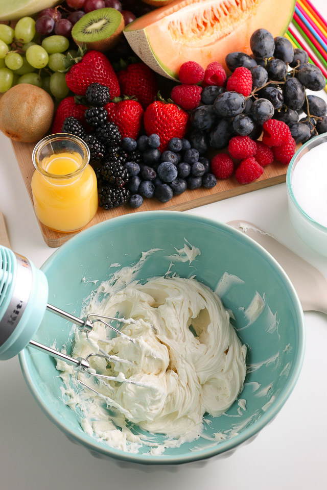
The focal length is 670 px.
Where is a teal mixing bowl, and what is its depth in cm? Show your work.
Position in the image: (209, 268)
Edge pixels: (50, 289), (303, 348)
Size in the image = √((303 - 50)² + (348 - 289)²) = 260 px
Physical size ≈ 20.7 cm
Distance = focal length · physical size / size in the image = 670 · 20.7 / 260 = 53.3 cm
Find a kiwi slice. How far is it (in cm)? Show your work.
Position in the image: (98, 29)
Edge pixels: (73, 39), (123, 20)
Size in the image = √((123 - 73)² + (39 - 20)²) = 53 px
Physical size ≈ 5.3 cm
Distance = focal length · physical size / size in the image = 670 · 5.3 / 53 = 67.0 cm
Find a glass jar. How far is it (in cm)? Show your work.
Position in the image: (63, 183)
Edge pixels: (58, 134), (68, 231)
Size in the image = √((68 - 58)² + (231 - 134)²) = 98 px
Physical size ≈ 8.8 cm
Distance = focal length · physical size / size in the image = 670 · 8.8 / 98 = 60.2 cm
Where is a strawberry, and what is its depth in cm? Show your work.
Position in the image: (92, 73)
Edge pixels: (67, 71), (116, 76)
Size in the image = √((116 - 67)² + (76 - 71)²) = 49 px
Physical size ≈ 4.8 cm
Distance = focal length · physical size / size in the image = 670 · 4.8 / 49 = 65.6 cm
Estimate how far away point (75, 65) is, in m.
0.655
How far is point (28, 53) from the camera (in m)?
0.672
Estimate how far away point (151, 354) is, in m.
0.539
